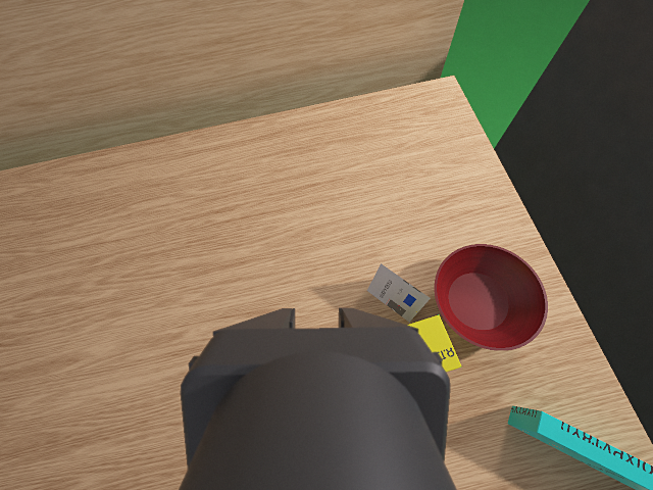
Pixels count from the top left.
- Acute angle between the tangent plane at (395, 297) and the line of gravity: 18 degrees
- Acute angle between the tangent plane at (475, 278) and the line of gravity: 88 degrees
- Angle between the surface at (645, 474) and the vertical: 90 degrees
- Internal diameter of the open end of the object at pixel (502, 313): 6 inches
